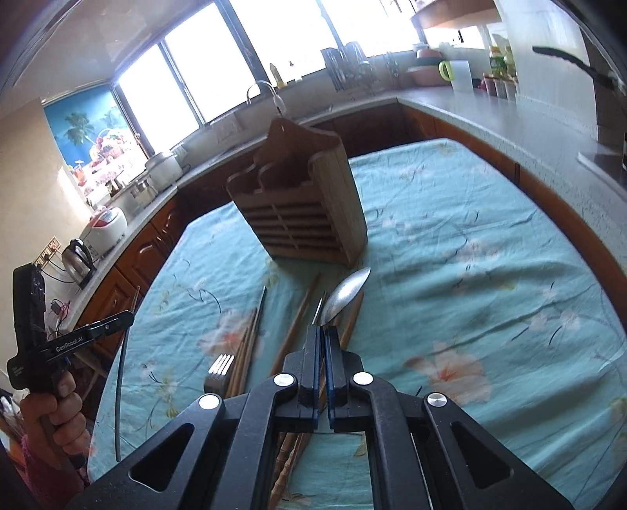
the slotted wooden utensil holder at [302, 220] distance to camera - 0.270 meters
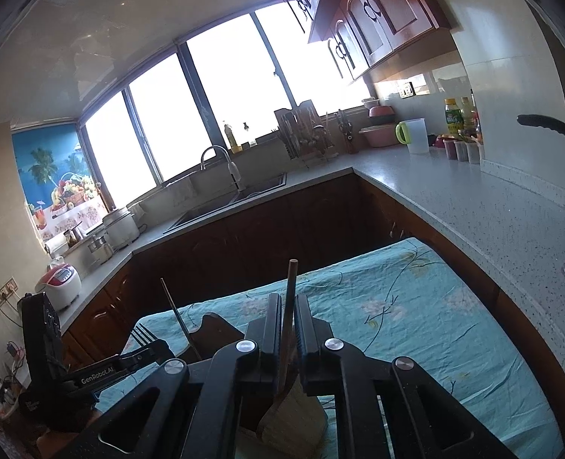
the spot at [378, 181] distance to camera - 0.752 meters
